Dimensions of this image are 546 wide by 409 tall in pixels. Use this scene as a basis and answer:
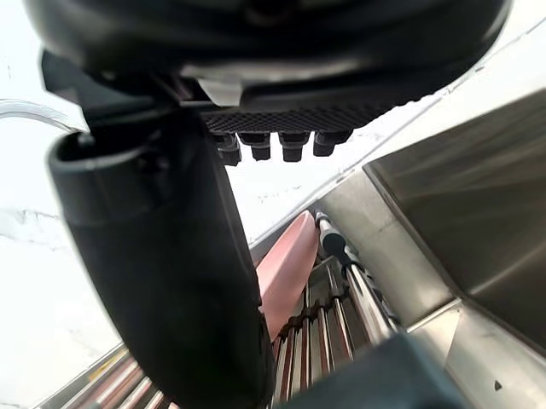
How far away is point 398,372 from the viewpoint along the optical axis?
0.05 meters

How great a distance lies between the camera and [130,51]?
0.146 ft

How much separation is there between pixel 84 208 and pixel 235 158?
92 millimetres

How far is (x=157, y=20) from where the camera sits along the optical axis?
0.04 m

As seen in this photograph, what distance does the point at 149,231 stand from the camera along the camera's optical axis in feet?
0.17

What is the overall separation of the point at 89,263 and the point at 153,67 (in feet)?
0.13

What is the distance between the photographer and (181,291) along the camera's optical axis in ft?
0.18

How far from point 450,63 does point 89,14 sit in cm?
6.6

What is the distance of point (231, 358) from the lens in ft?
0.22

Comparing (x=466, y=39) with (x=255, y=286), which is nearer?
(x=466, y=39)

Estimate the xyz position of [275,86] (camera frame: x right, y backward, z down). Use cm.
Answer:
(0.0, -5.3, -2.5)

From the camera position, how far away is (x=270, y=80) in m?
0.05

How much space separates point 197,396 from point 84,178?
58 millimetres

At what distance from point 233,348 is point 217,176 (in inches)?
1.73

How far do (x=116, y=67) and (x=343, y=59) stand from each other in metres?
0.04

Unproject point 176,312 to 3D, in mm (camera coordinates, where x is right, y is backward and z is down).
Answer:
(-22, -57, 23)

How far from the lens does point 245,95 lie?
5.6 cm

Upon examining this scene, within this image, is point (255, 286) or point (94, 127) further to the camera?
point (255, 286)

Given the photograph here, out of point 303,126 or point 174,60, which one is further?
point 303,126

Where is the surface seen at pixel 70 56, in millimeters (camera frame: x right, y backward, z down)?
(-37, -46, -27)

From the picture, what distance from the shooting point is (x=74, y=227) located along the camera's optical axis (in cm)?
4.8
